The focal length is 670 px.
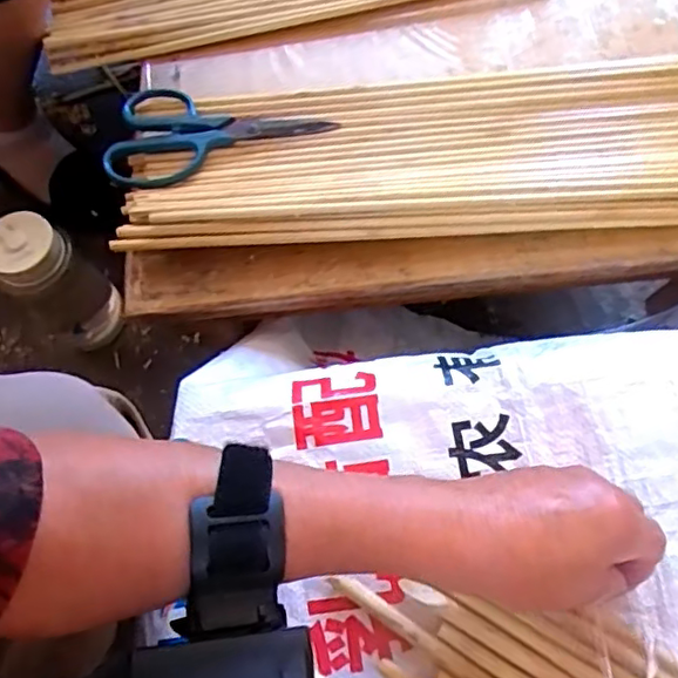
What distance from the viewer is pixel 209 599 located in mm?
270

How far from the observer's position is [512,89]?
523 millimetres

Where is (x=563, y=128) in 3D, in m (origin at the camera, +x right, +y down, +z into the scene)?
(0.173, -0.163, 0.506)

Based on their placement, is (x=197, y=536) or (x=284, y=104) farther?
(x=284, y=104)

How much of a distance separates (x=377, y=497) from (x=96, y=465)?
112 mm

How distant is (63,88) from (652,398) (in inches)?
33.86

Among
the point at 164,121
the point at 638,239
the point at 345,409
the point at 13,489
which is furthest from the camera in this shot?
the point at 164,121

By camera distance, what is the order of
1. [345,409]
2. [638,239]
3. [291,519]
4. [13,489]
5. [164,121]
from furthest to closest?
[164,121] → [638,239] → [345,409] → [291,519] → [13,489]

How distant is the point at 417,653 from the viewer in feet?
1.186

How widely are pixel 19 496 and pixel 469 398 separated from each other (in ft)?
0.818

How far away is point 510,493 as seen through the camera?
300 millimetres

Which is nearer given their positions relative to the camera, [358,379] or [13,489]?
[13,489]

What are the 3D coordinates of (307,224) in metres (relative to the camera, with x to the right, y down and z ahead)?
(-0.022, -0.084, 0.485)

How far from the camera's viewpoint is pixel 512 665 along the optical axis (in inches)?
13.62

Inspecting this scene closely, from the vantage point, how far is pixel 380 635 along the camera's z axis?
36.3cm

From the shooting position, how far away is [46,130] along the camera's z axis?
780mm

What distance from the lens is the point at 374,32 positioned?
580 mm

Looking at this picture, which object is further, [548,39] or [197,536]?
[548,39]

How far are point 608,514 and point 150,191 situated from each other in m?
0.395

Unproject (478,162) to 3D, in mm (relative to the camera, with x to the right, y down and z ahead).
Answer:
(106, -136, 503)

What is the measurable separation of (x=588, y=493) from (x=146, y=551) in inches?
7.44

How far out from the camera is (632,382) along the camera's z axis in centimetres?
39.0

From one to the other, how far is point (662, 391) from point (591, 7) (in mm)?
369
